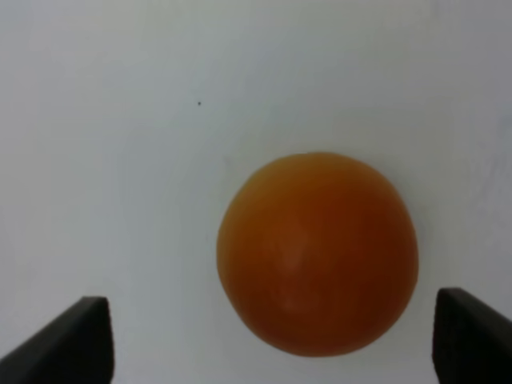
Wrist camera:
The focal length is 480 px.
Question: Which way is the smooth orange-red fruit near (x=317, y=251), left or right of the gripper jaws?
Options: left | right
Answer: right

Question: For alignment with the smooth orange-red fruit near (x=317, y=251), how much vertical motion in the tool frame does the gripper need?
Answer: Up by 0.3 inches.

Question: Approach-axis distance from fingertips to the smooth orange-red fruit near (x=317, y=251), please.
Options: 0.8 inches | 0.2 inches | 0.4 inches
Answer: 0.8 inches

